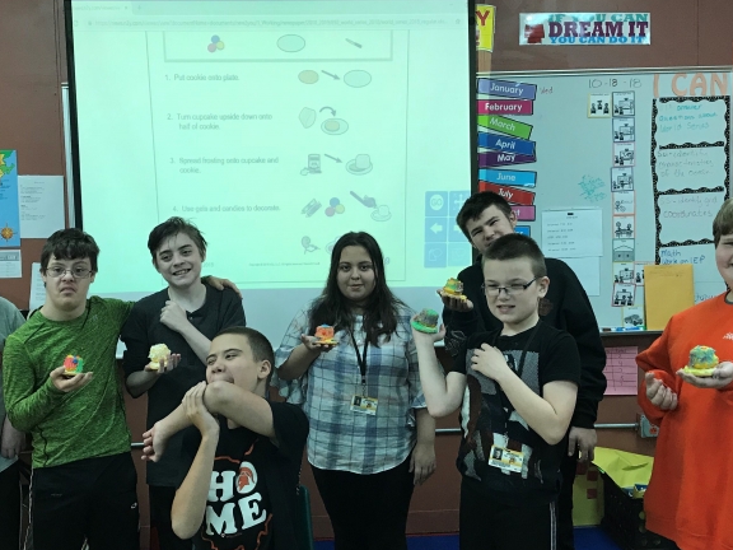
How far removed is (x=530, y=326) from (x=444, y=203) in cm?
157

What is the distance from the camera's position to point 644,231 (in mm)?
3559

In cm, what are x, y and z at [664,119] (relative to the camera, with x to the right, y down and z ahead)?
(150, -79, 352)

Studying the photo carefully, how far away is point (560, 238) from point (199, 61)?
1.98 metres

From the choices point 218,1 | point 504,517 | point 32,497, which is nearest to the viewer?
point 504,517

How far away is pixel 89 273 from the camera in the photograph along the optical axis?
7.36ft

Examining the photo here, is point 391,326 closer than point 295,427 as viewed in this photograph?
No

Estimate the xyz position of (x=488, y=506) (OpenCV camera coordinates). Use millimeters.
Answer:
(321, 611, 1863)

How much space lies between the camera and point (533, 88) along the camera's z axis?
346 cm

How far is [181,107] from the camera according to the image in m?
3.28

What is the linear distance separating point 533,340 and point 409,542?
2001 millimetres

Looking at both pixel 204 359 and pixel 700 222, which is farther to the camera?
pixel 700 222

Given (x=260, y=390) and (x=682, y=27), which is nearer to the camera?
(x=260, y=390)

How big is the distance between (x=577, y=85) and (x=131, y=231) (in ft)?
7.59

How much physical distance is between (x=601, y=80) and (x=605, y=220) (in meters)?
0.70

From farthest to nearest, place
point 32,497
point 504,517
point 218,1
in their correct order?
1. point 218,1
2. point 32,497
3. point 504,517

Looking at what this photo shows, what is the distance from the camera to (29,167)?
11.0 ft

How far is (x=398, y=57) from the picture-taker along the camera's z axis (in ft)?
10.9

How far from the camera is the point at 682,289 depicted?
3.59 meters

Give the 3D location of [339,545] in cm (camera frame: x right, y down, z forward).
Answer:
(-10, 96, 248)

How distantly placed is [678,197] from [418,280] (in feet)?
4.58

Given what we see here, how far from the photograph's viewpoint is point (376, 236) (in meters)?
3.40

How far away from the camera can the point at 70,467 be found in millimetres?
2186
